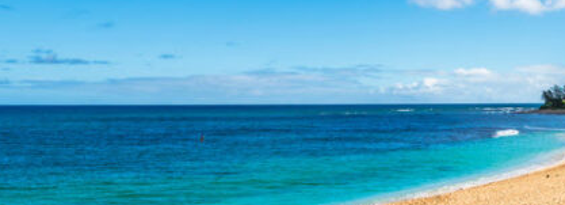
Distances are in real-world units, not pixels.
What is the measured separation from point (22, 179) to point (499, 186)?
25773 millimetres

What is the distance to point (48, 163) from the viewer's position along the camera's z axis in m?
44.5

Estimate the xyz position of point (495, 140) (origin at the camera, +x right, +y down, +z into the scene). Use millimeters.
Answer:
(21200, 3775, 54781)

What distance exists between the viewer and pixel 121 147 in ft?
190

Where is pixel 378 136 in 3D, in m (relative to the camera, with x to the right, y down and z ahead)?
(11.36, 3.91, 66.35)

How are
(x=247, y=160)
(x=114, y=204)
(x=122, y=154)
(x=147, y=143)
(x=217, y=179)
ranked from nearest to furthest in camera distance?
(x=114, y=204) < (x=217, y=179) < (x=247, y=160) < (x=122, y=154) < (x=147, y=143)

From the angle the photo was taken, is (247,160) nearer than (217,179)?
No

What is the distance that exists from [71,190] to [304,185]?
429 inches

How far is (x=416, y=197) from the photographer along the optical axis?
23475 mm

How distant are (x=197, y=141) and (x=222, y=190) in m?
36.1

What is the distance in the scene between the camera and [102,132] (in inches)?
3395

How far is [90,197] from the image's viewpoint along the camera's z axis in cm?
2802

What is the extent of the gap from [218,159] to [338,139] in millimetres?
21902

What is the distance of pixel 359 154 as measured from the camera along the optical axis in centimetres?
4462

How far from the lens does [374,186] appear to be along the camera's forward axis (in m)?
27.6

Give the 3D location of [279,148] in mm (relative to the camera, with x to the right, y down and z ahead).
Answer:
(147, 4019, 51921)

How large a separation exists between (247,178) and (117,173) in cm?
901

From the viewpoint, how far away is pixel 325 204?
23.5m

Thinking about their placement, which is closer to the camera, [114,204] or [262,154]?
[114,204]

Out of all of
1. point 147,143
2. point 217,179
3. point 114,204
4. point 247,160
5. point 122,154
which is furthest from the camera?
point 147,143

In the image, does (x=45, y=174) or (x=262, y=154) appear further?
(x=262, y=154)

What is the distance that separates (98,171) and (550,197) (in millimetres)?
27928

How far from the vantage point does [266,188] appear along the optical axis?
28601 mm
